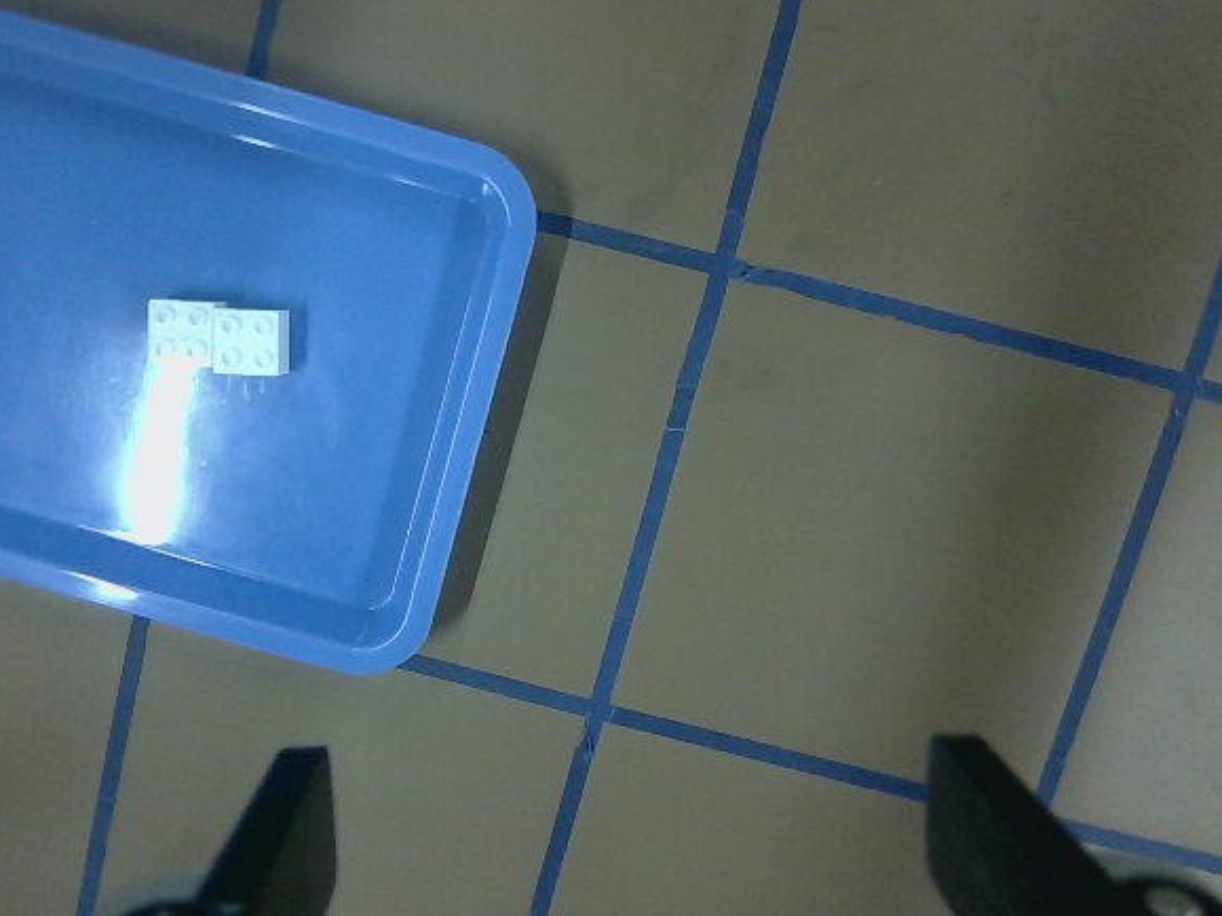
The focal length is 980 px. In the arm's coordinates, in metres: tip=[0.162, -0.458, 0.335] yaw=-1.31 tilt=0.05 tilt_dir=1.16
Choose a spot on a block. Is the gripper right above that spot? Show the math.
Block: at (247, 336)
Spot straight below the gripper: (603, 469)
Error right in the picture ≈ -0.172 m
Error up in the picture ≈ 0.071 m
Picture right, in the arm's axes = (cos(yaw), sin(yaw)) = (cos(-1.31), sin(-1.31)) = (0.258, -0.966)
Picture up, in the arm's axes = (-sin(yaw), cos(yaw)) = (0.966, 0.258)
Move = error right * picture right + error up * picture up = -0.172 * (0.258, -0.966) + 0.071 * (0.966, 0.258) = (0.024, 0.184) m
New position = tip + move = (0.162, -0.458) + (0.024, 0.184) = (0.186, -0.274) m
Length of the move = sqrt(0.024^2 + 0.184^2) = 0.186 m
Lined up (within 0.02 m)? 0.186 >= 0.02, so no
